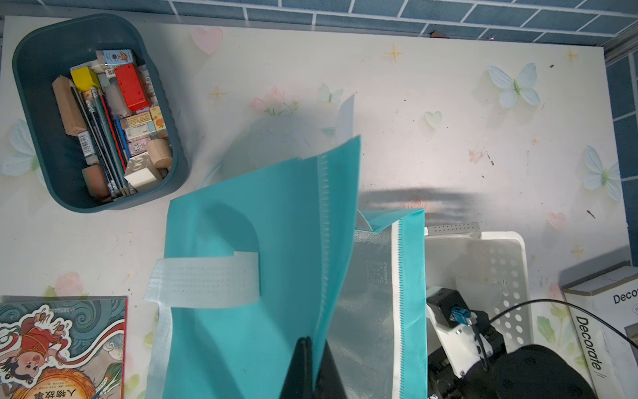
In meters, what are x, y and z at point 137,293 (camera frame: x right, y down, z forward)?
(-0.264, 0.113, 0.339)

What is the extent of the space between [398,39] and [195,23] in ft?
1.208

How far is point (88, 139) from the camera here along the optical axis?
0.328m

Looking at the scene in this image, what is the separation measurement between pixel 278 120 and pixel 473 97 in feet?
1.221

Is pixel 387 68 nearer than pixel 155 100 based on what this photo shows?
No

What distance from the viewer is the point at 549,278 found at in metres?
0.412

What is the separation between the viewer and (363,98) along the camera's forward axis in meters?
0.403

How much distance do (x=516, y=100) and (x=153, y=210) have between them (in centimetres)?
68.4

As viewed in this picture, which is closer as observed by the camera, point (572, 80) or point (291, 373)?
point (291, 373)

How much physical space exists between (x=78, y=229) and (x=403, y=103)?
56.8 cm

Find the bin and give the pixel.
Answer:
(38, 138)

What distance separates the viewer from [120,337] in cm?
32.9

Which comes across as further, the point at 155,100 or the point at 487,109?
the point at 487,109

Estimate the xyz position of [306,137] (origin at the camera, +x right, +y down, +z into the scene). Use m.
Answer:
(-0.010, -0.123, 0.386)

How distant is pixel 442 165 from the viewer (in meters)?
0.408

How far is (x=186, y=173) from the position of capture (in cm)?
35.0

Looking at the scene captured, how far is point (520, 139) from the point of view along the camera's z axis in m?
0.429

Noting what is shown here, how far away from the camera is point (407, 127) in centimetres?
40.7
